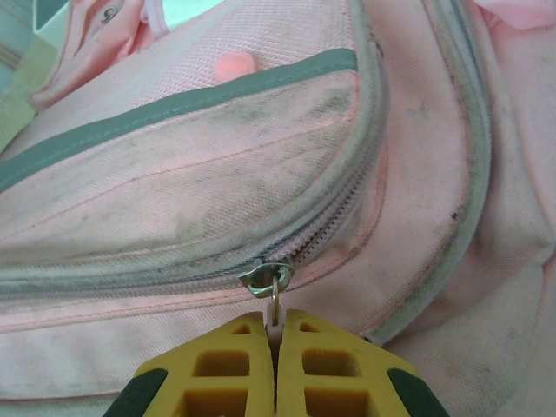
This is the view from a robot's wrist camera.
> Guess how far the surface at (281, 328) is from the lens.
approx. 81 millimeters
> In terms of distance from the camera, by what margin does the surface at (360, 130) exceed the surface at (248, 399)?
approx. 36 millimeters
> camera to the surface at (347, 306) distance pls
approx. 106 millimeters
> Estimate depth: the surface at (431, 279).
approx. 112 millimeters
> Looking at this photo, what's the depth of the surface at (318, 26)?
approx. 112 millimeters
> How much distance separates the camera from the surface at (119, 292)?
approx. 107 millimeters
